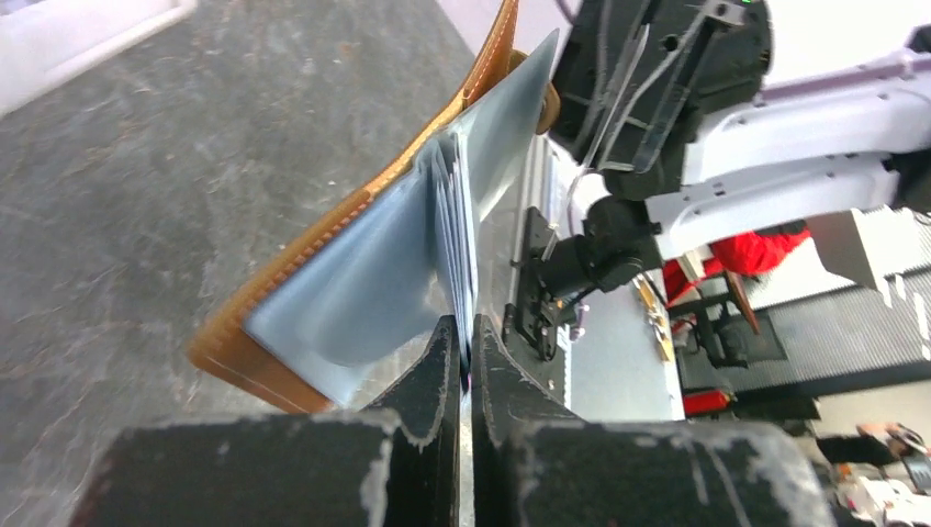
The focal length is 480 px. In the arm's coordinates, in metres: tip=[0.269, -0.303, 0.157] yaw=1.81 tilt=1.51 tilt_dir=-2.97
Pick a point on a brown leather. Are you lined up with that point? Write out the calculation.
Brown leather: pixel (224, 354)
Going straight down, the gripper lands at: (232, 415)
Gap right in the picture ≈ -0.056 m
Gap up in the picture ≈ -0.018 m, ignoring height (the point only appears above the landing spot because of the viewpoint)
Picture right, in the arm's axes = (cos(yaw), sin(yaw)) = (cos(1.81), sin(1.81)) = (-0.237, 0.972)
Picture up, in the arm's axes = (-sin(yaw), cos(yaw)) = (-0.972, -0.237)
Move = gap right · picture right + gap up · picture up = -0.056 · (-0.237, 0.972) + (-0.018) · (-0.972, -0.237) = (0.031, -0.050) m
Target = tip + move = (0.269, -0.303) + (0.031, -0.050) = (0.300, -0.353) m
Distance to move = √(0.031² + (-0.050)²) = 0.059 m
Lined up (within 0.02 m)? 0.059 ≥ 0.02, so no
